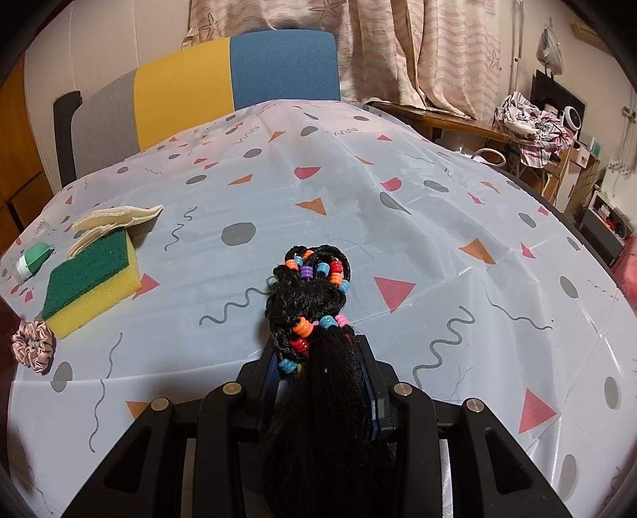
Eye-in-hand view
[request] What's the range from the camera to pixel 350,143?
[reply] 315 millimeters
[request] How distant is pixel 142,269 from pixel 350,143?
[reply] 309 millimeters
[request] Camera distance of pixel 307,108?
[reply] 410 millimeters
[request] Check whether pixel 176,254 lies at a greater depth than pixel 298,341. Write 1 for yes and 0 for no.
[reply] 1
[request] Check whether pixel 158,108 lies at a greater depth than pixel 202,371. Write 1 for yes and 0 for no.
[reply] 1
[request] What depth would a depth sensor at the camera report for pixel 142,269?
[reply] 171 millimeters
